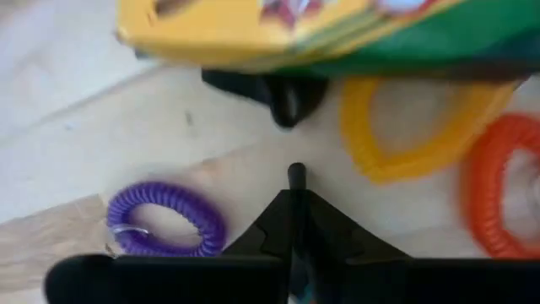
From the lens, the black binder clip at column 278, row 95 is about 0.092 meters away.
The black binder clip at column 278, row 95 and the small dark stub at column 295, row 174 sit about 0.032 meters from each other.
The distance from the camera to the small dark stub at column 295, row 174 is 0.107 meters.
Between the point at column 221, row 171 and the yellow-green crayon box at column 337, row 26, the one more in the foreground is the yellow-green crayon box at column 337, row 26.
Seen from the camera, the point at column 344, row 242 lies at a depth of 0.064 meters.
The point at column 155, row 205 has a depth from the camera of 0.133 meters.
